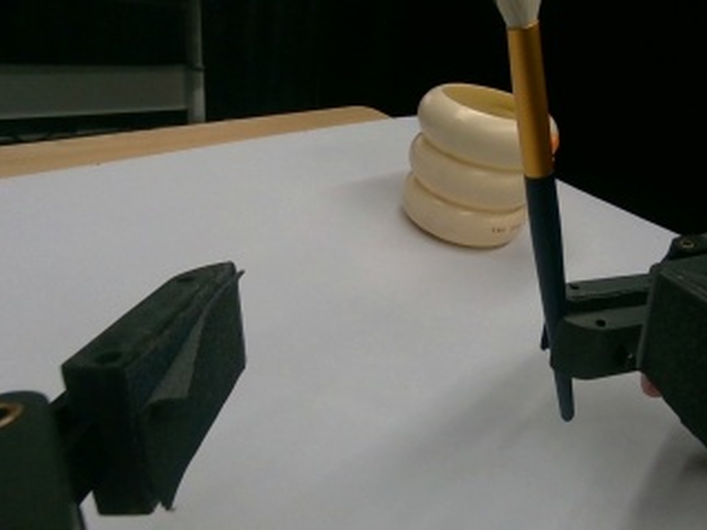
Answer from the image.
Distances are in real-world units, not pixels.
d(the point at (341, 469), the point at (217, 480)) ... 5 cm
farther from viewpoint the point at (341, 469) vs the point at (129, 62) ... the point at (129, 62)
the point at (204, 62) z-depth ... 164 cm
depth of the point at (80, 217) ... 32 cm
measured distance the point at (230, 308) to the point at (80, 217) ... 28 cm
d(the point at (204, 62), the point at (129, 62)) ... 23 cm
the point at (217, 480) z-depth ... 19 cm
